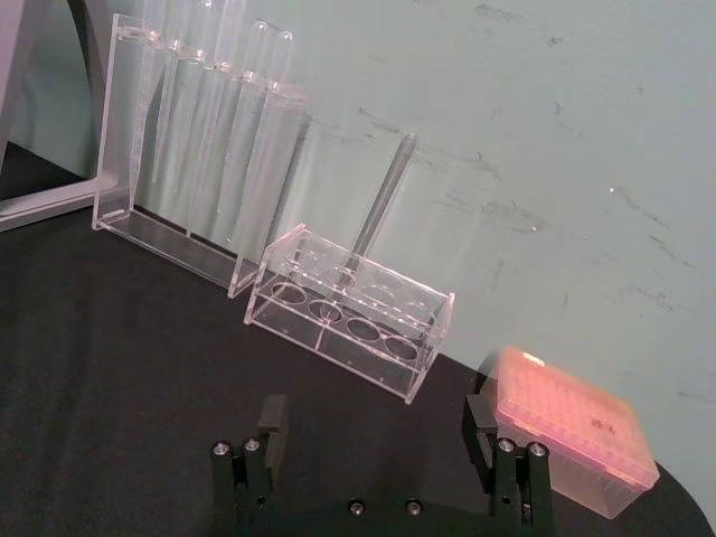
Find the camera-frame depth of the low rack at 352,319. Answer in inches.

That's 16.0 inches.

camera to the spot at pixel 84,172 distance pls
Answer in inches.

Around 19.2 inches.

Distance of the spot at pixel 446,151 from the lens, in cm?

Depth: 36.5 centimetres.

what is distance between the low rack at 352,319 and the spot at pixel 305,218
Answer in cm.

Close to 10.7 centimetres.

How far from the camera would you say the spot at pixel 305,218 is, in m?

Close to 0.426 metres.

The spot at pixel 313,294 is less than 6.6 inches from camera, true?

No.

